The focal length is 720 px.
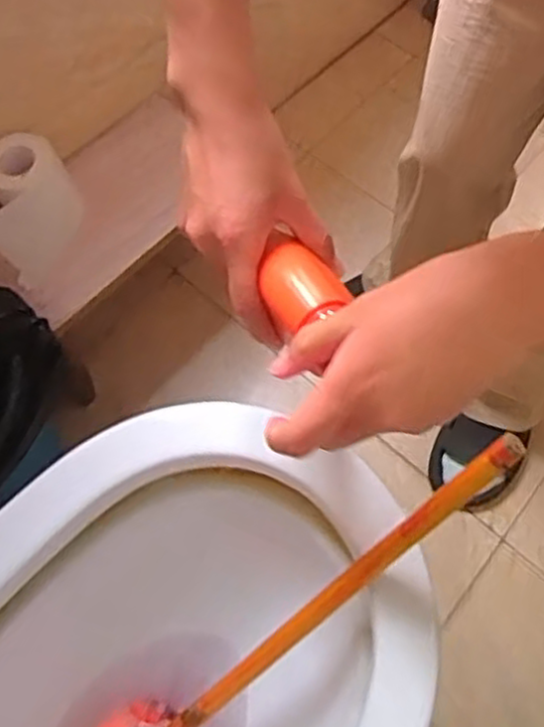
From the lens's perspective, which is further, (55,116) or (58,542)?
(55,116)

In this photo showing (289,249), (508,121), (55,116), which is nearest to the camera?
(289,249)

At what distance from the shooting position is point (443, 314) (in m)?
0.30

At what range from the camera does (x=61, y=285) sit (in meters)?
0.89

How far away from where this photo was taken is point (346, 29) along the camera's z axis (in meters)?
1.21

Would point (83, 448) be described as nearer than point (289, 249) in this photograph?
No

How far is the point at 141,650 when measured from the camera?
727 millimetres

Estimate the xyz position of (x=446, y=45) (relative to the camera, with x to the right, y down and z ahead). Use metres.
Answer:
(0.140, -0.257, 0.533)

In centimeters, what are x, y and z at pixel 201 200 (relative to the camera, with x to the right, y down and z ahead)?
(-3.7, -9.1, 39.1)

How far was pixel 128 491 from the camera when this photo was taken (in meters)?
0.61

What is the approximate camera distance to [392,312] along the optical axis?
0.31m

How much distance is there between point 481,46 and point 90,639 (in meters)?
0.62

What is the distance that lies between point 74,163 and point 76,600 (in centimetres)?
52.7

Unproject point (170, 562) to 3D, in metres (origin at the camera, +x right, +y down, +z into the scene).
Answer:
(-0.092, 0.183, 0.756)

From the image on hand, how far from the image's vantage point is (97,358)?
1.08m

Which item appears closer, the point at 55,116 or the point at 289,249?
the point at 289,249

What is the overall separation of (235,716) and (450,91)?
0.57 meters

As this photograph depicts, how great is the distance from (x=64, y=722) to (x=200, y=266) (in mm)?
636

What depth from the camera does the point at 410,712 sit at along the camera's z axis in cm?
52.2

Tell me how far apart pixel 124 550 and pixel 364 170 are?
77.6cm

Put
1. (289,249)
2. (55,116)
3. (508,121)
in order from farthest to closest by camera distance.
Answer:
1. (55,116)
2. (508,121)
3. (289,249)

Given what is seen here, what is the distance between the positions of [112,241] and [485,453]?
1.916ft

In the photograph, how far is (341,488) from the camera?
59.3 centimetres
